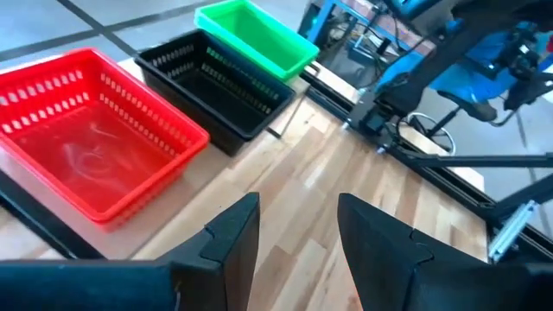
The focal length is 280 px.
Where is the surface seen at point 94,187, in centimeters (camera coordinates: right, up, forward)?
(-16.9, -2.7, 25.6)

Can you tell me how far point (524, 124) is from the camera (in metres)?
3.289

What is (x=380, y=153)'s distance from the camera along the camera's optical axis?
2.316 ft

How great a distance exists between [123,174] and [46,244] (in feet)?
0.569

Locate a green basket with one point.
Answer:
(255, 35)

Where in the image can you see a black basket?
(217, 86)

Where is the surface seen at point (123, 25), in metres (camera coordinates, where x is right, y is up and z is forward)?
(-1.133, 0.968, 2.020)

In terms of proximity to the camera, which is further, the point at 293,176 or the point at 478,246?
the point at 478,246

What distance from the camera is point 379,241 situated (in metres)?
0.073

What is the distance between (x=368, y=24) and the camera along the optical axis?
5.118 feet

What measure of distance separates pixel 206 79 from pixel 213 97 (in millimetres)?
40

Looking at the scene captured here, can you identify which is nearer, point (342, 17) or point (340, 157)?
point (340, 157)

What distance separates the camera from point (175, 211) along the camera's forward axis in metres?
0.270

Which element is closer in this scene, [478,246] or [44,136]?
[44,136]

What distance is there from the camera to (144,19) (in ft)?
7.094

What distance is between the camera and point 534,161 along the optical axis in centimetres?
57.3

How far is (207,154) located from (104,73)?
0.132 m

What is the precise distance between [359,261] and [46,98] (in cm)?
31.1

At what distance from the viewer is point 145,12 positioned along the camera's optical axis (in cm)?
222.2
